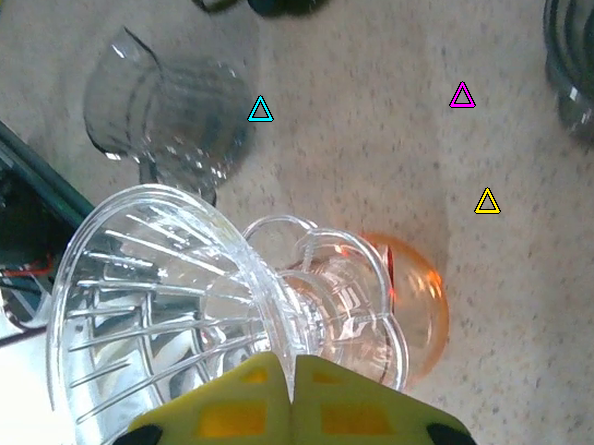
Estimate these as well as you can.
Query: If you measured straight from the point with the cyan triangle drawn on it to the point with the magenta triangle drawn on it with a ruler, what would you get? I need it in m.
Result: 0.150 m.
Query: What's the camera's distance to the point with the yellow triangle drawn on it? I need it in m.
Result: 0.264 m.
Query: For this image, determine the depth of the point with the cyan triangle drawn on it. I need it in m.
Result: 0.339 m.
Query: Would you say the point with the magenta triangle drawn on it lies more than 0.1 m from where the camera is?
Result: Yes.
